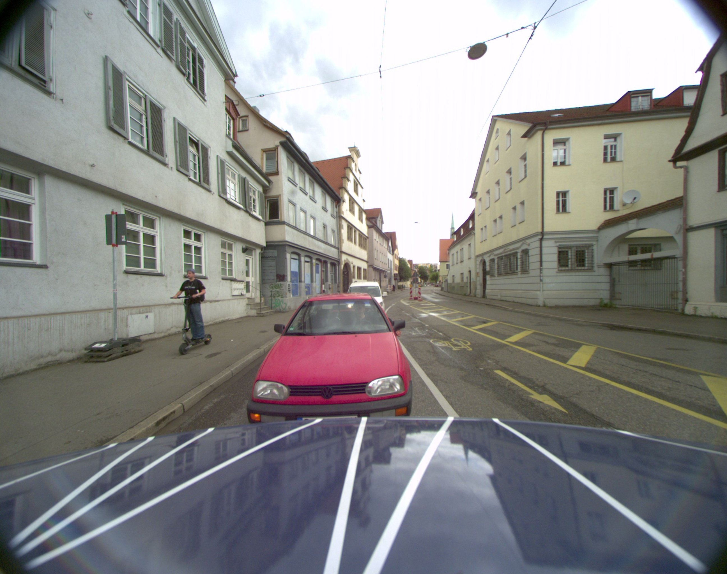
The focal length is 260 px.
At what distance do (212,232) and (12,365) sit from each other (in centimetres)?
626

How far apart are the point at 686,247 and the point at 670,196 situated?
656 cm

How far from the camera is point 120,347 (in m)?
5.24

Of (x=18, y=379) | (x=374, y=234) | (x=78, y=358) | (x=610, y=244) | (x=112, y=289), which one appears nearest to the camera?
(x=18, y=379)

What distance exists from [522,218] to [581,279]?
530 centimetres

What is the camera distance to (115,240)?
17.0 feet

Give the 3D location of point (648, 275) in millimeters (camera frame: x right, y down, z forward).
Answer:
(16442, -815, 14803)

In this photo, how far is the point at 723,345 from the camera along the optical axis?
654cm

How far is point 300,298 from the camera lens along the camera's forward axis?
15737 mm

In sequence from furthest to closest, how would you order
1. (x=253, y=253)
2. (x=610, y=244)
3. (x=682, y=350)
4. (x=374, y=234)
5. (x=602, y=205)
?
(x=374, y=234), (x=602, y=205), (x=610, y=244), (x=253, y=253), (x=682, y=350)

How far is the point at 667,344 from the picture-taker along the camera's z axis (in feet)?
22.5

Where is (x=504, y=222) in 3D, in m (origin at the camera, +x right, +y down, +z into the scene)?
(11.04, -5.31, 20.27)

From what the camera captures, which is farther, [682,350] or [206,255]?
[206,255]

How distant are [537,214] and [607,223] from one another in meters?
3.59

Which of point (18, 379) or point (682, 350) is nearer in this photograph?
point (18, 379)

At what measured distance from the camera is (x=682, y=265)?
10.7 meters

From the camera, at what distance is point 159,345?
676cm

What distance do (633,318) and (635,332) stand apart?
3380 mm

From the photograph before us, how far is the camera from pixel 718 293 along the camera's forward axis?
955cm

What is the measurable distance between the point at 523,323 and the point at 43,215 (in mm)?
14210

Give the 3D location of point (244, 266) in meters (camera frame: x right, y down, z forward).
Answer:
(-5.64, -1.09, 11.99)

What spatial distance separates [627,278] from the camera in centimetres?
1497

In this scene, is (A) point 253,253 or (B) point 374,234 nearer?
(A) point 253,253
